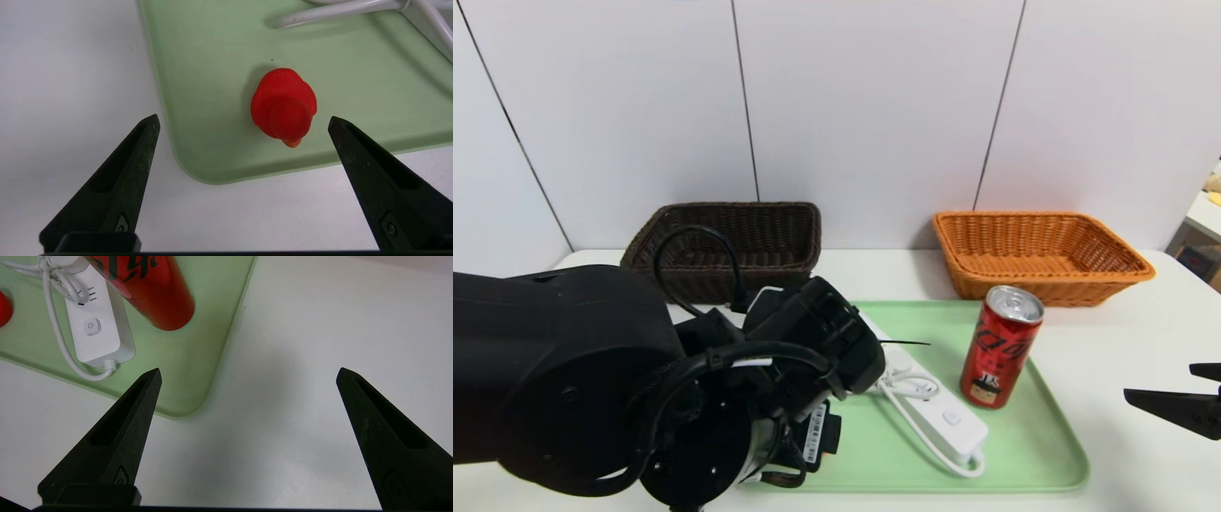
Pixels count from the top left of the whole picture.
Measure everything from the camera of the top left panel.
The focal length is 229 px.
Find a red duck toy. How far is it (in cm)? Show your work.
Location: (283, 106)
Endpoints: (256, 89), (311, 119)
Apparent size = √((311 − 256)² + (119 − 89)²) = 63 px
Real size ≈ 4.2 cm
Distance = focal length × real size ÷ apparent size = 229 × 4.2 ÷ 63 = 15.3 cm
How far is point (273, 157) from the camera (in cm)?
18.3
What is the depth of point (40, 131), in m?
0.195
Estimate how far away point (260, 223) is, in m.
0.193
